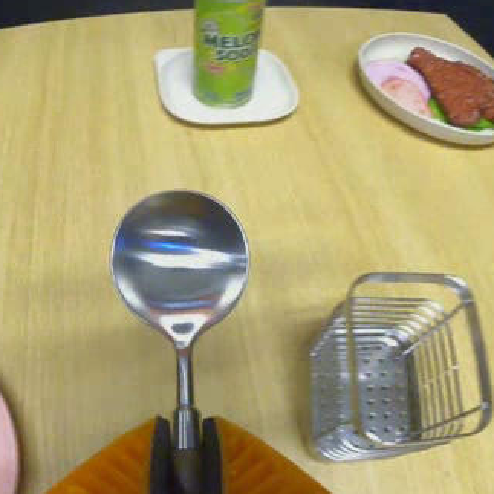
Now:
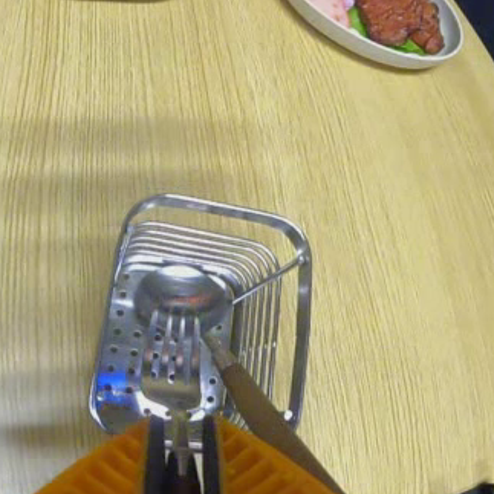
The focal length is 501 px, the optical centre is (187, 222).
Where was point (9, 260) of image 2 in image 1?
[224, 350]
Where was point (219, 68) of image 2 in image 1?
[343, 173]
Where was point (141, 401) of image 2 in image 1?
[349, 444]
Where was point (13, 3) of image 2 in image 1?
[158, 137]
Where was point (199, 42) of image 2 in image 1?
[321, 154]
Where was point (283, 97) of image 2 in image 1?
[399, 188]
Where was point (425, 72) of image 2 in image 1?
out of view
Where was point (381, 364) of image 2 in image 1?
out of view
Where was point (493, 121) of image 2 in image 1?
out of view
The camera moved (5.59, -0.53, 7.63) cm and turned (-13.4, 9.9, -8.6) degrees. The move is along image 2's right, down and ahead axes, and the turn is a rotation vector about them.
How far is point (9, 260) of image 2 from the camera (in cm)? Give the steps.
Same point in image 1: (224, 350)
Lens distortion: too large to triangulate
Depth ≈ 26.4 cm
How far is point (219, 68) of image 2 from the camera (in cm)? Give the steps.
Same point in image 1: (343, 173)
Lens distortion: too large to triangulate
Depth ≈ 35.7 cm
